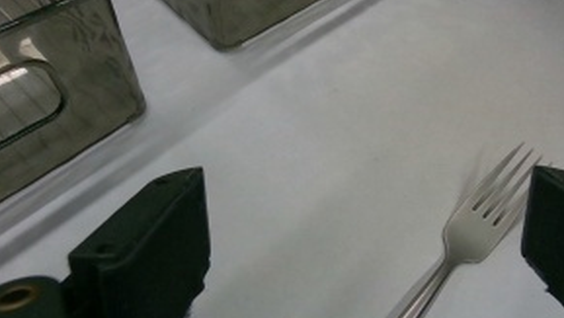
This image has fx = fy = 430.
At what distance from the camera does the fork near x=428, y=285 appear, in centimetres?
Around 18.0 cm
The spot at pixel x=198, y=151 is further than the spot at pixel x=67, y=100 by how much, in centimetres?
Around 3.1 cm
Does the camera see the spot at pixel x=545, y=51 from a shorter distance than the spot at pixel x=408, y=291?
No
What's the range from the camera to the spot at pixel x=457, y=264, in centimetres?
Around 18.5 cm
